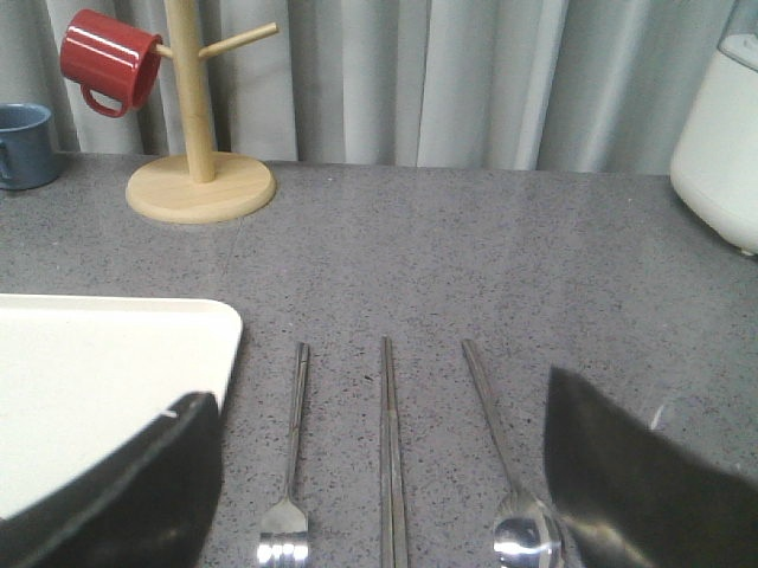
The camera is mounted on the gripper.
Would it be wrong to say the spoon at x=525, y=529 is in the left half of the picture?
(A) no
(B) yes
(B)
With a horizontal ruler's zero at the left edge of the photo, which has the smaller reading, the fork at x=282, y=544 or the spoon at x=525, y=529?
(A) the spoon
(B) the fork
(B)
